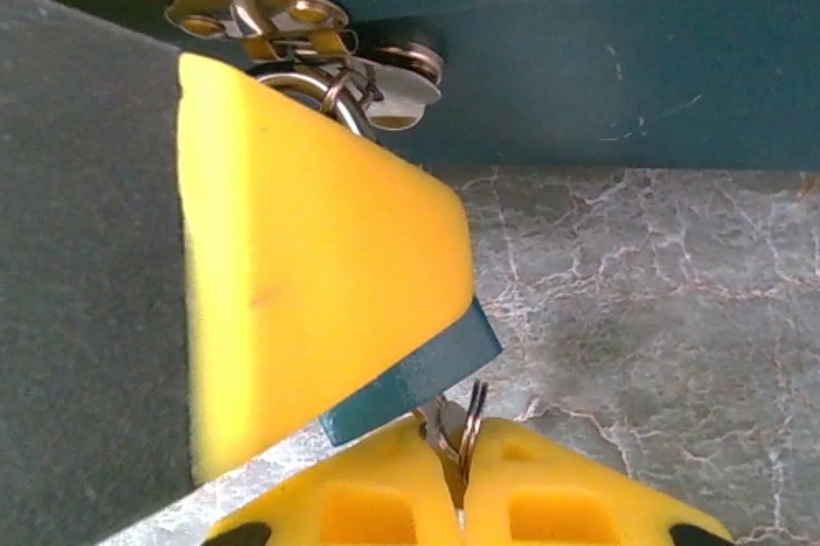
**Question:** If the camera panned right, would the metal hasp near (254, 15)'s distance from the centre of the view grow?
**Answer:** yes

**Question:** Wedging a spacer between the padlock near (424, 375) and the metal hasp near (254, 15), should it be placed just right or left of the padlock near (424, 375) in the image?
**Answer:** left

